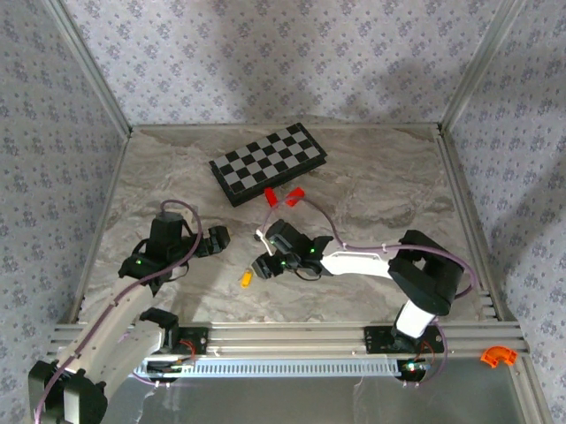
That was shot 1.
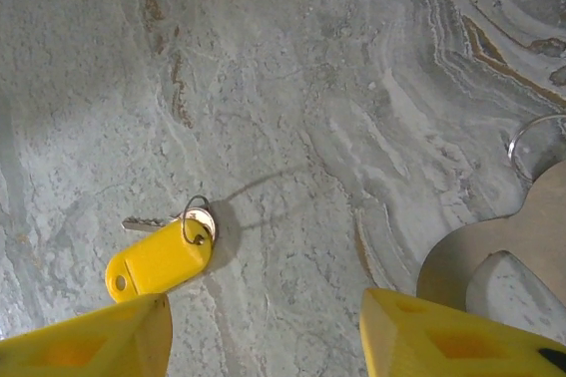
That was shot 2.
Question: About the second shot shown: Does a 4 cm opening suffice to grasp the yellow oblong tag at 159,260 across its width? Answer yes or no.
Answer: Yes.

